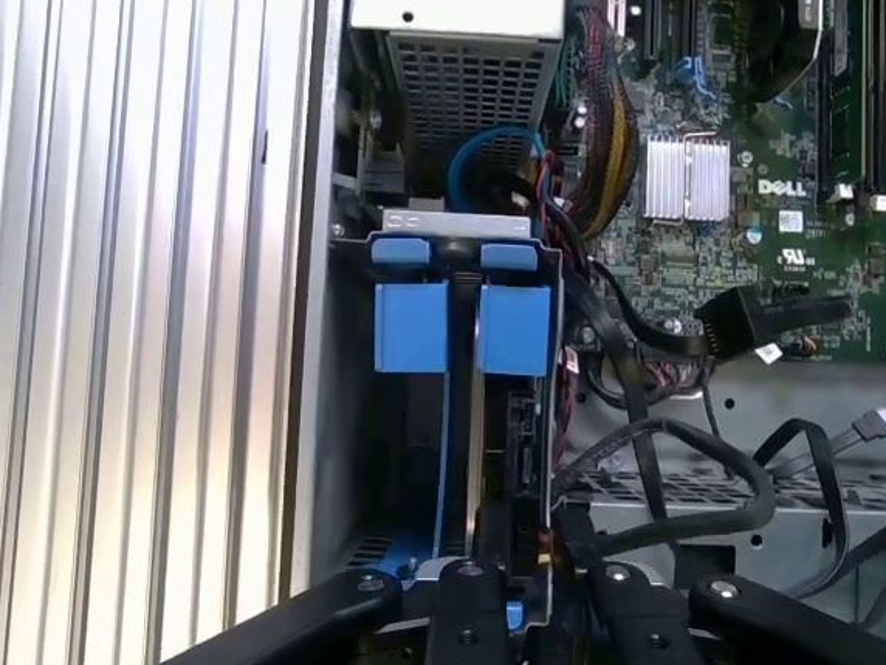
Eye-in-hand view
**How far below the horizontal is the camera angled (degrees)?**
86 degrees

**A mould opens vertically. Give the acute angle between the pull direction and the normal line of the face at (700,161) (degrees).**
6 degrees

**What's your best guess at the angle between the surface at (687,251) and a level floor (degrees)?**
2 degrees

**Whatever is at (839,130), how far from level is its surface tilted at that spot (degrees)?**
87 degrees

